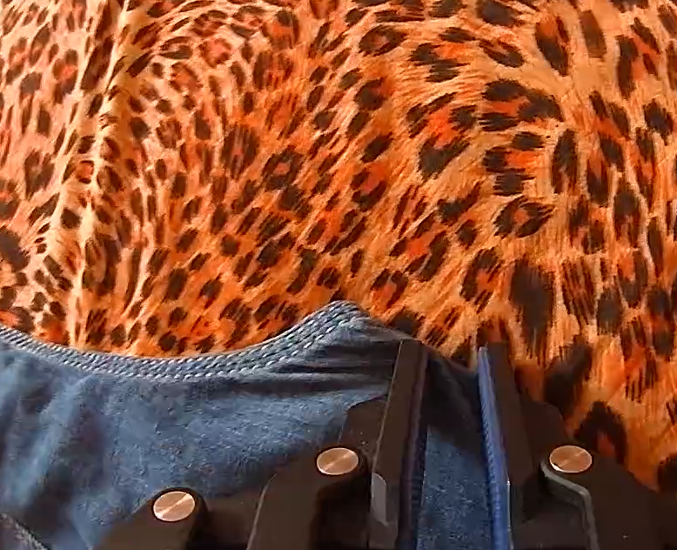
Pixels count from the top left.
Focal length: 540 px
- Tell me the distance between the camera and point 358,21. Reply in plain English.
- From where the picture was taken, point 358,21 is about 14.9 cm away.
- Depth to point 279,258, please. Reply in plain English.
- From the lens, point 279,258 is about 14.8 cm away.
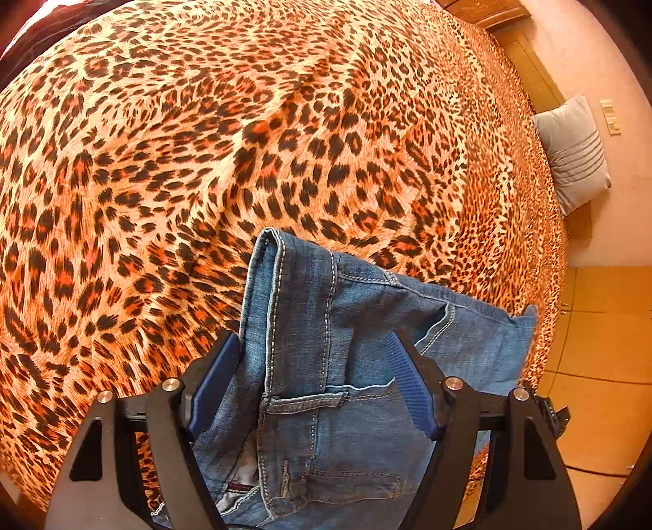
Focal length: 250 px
- Tell me the distance between the camera and point 432,378. Reply in plain English.
- From where the picture was taken, point 432,378 is about 7.5 cm away.
- Depth to point 431,404, please. Reply in plain English.
- From the lens, point 431,404 is about 6.2 cm away.
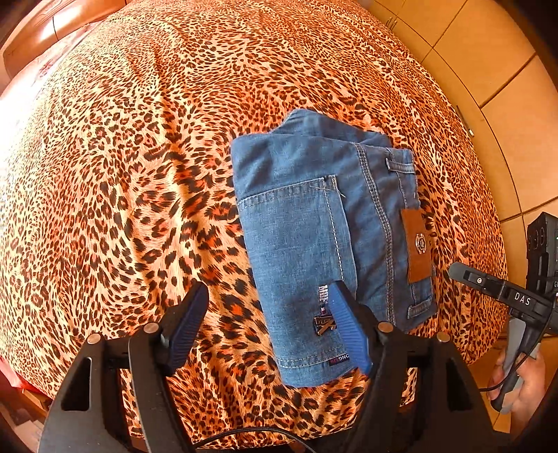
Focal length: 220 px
- Tell me the distance between the camera and point 323,285. Reply in plain English.
- From where the picture was taken, point 323,285 is about 20.2 cm away.
- Depth to point 326,344, please. Reply in plain English.
- From the lens, point 326,344 is about 18.7 cm away.
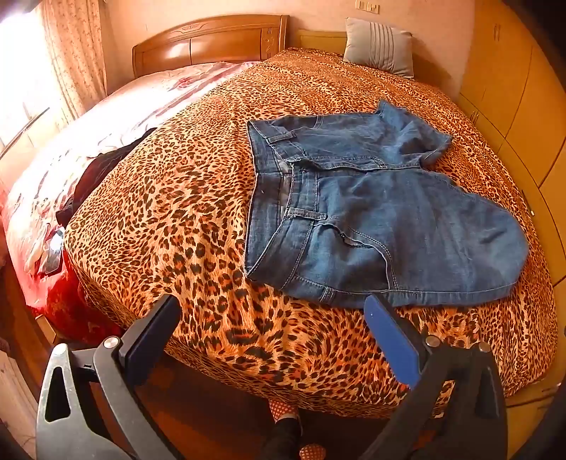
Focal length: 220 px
- Tell me the distance between the camera and point 363,381. Reply in plain English.
- From where the picture was taken, point 363,381 is about 17.1 cm away.
- Depth to point 446,154, please. Reply in plain English.
- From the lens, point 446,154 is about 41.5 cm away.
